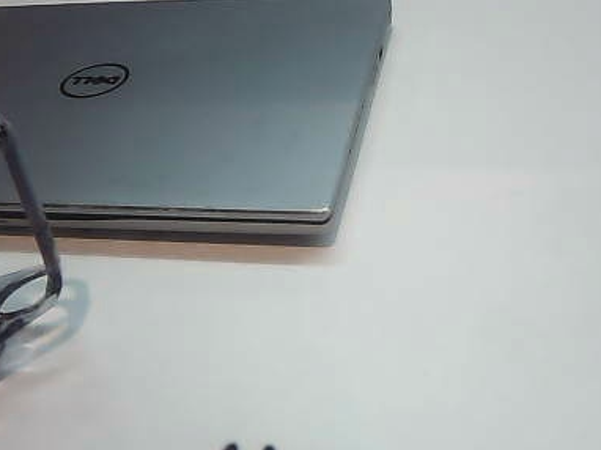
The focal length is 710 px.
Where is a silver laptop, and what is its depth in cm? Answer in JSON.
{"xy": [192, 117], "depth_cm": 37.5}
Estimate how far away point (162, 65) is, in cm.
42.6
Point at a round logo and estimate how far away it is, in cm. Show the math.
Position in the image: (95, 81)
Opposite edges: (60, 89), (128, 72)
Size in the image = √((128 − 60)² + (89 − 72)²) = 70 px
Physical size ≈ 4.0 cm
Depth = focal length × physical size ÷ size in the image = 710 × 4.0 ÷ 70 = 40.6 cm
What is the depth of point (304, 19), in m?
0.452
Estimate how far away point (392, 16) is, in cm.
48.8
